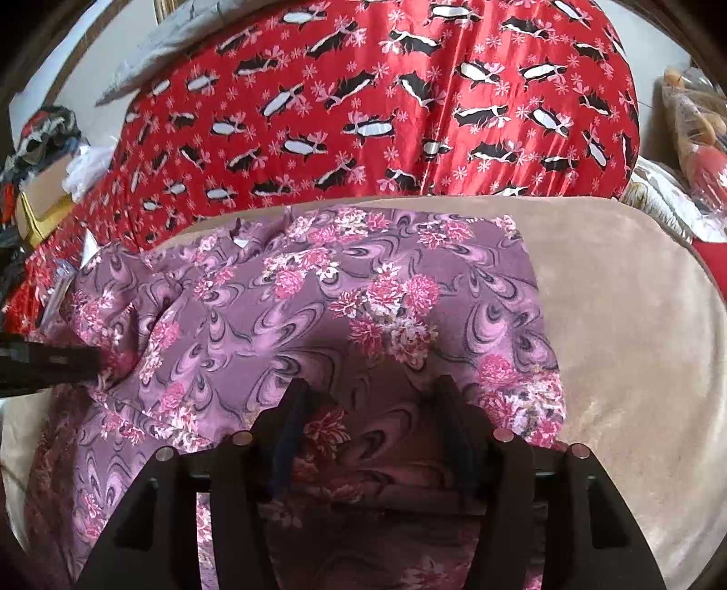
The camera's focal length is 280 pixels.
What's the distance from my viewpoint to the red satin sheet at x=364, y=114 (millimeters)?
Approx. 246 millimeters
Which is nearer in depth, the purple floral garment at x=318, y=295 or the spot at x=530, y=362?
The spot at x=530, y=362
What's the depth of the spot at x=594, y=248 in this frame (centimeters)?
Approx. 15.2 centimeters
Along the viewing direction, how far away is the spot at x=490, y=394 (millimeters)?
Approx. 100 millimeters
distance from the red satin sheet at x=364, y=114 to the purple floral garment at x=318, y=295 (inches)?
Approx. 8.8 inches
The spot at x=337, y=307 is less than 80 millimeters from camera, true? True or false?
False
